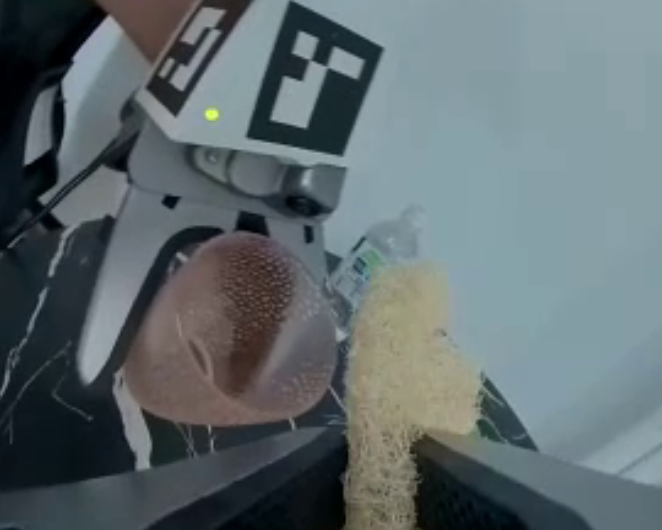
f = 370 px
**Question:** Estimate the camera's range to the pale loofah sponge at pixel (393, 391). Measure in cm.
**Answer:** Approximately 9.8 cm

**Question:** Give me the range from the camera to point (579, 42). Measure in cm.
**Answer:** Approximately 52.7 cm

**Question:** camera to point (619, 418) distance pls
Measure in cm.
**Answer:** Approximately 78.2 cm

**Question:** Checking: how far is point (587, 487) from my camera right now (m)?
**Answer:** Approximately 0.061 m

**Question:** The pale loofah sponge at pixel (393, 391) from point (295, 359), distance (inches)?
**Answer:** Approximately 3.2 in

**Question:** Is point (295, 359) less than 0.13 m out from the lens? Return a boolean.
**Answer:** False

